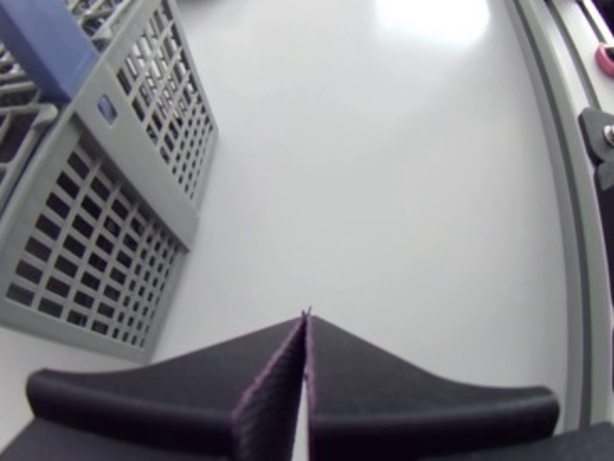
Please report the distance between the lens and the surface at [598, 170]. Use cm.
~15 cm
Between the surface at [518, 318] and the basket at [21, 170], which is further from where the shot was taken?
the surface at [518, 318]
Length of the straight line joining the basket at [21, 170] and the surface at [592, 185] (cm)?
~23 cm
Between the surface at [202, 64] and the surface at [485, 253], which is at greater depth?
the surface at [202, 64]
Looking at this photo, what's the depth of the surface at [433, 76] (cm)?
~24 cm
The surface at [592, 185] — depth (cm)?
~15 cm
